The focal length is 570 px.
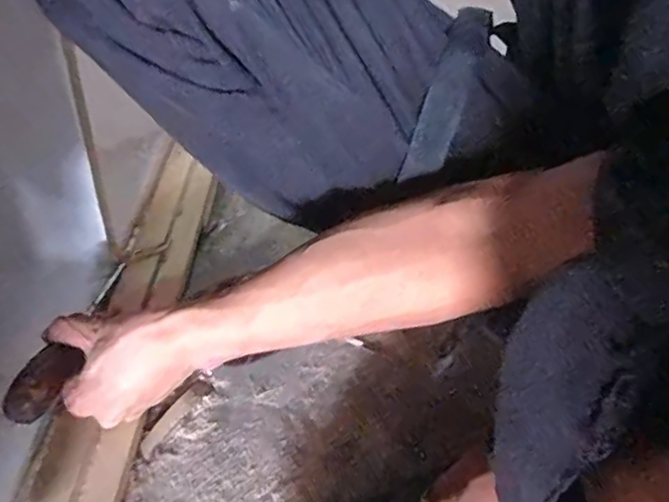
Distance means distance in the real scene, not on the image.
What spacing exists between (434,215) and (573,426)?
155 mm

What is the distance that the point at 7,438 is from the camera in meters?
0.406

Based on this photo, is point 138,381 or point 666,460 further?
point 138,381

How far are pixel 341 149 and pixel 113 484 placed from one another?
0.939ft

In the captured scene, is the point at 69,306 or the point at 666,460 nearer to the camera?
the point at 666,460

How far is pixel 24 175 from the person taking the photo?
49.4 cm

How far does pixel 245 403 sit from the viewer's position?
0.494 m

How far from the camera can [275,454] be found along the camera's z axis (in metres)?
0.461

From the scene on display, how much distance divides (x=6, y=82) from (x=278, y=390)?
0.344 meters

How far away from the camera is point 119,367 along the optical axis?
389mm

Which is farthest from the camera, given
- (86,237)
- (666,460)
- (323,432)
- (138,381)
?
(86,237)

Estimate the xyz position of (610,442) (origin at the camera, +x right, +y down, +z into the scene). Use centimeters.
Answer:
(8.0, 5.6, 16.8)

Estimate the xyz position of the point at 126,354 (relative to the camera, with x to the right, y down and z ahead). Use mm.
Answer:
(-144, 72, 387)

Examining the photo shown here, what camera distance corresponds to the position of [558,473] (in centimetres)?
19.0

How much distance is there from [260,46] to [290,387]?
1.000 feet

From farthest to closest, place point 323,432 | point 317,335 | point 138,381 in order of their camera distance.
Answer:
point 323,432
point 138,381
point 317,335

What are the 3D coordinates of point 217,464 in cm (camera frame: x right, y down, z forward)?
(-9.3, 17.0, 44.9)

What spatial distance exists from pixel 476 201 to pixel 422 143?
69 mm

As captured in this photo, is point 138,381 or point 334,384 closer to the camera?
point 138,381

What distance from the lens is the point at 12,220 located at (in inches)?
19.79

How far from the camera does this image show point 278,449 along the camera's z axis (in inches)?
18.32

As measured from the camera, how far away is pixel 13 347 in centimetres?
51.6
